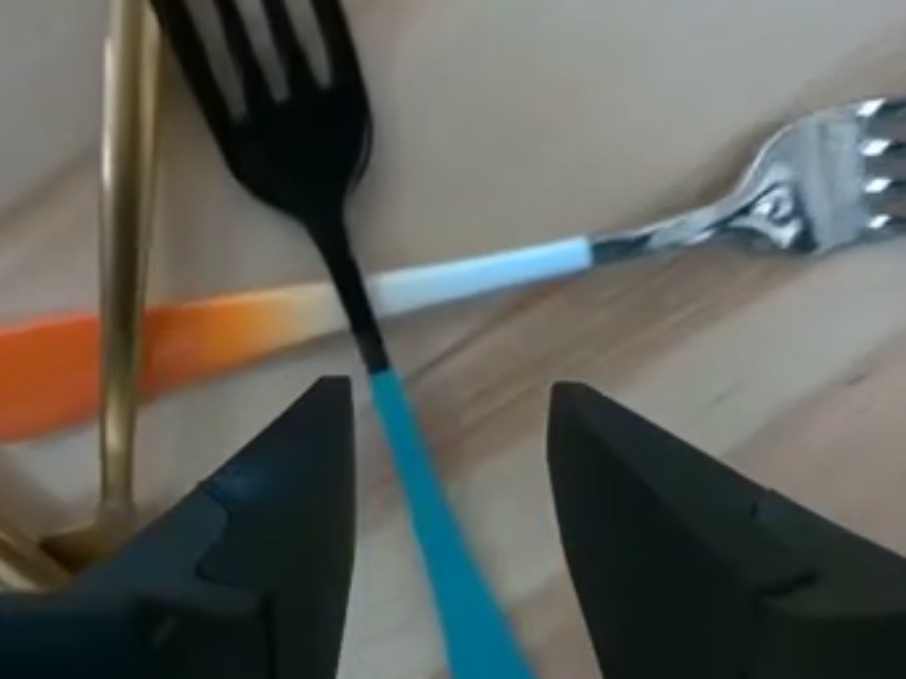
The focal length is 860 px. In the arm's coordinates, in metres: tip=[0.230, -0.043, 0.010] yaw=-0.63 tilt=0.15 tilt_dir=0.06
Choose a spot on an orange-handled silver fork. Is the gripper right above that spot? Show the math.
Orange-handled silver fork: at (397, 291)
Going straight down, the gripper lands at: (427, 358)
Error right in the picture ~ -0.005 m
Error up in the picture ~ 0.011 m
Picture right, in the arm's axes = (cos(yaw), sin(yaw)) = (cos(-0.63), sin(-0.63)) = (0.808, -0.589)
Picture up, in the arm's axes = (-sin(yaw), cos(yaw)) = (0.589, 0.808)
Move = error right * picture right + error up * picture up = -0.005 * (0.808, -0.589) + 0.011 * (0.589, 0.808) = (0.002, 0.012) m
New position = tip + move = (0.230, -0.043) + (0.002, 0.012) = (0.232, -0.031) m
Length of the move = sqrt(0.002**2 + 0.012**2) = 0.012 m
Lined up (within 0.02 m)? 0.012 < 0.02, so yes
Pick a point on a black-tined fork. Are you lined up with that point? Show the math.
Black-tined fork: at (302, 143)
Going straight down, the gripper lands at: (427, 358)
Error right in the picture ~ -0.019 m
Error up in the picture ~ 0.032 m
Picture right, in the arm's axes = (cos(yaw), sin(yaw)) = (cos(-0.63), sin(-0.63)) = (0.808, -0.589)
Picture up, in the arm's axes = (-sin(yaw), cos(yaw)) = (0.589, 0.808)
Move = error right * picture right + error up * picture up = -0.019 * (0.808, -0.589) + 0.032 * (0.589, 0.808) = (0.003, 0.037) m
New position = tip + move = (0.230, -0.043) + (0.003, 0.037) = (0.233, -0.006) m
Length of the move = sqrt(0.003**2 + 0.037**2) = 0.037 m
Lined up (within 0.02 m)? 0.037 >= 0.02, so no
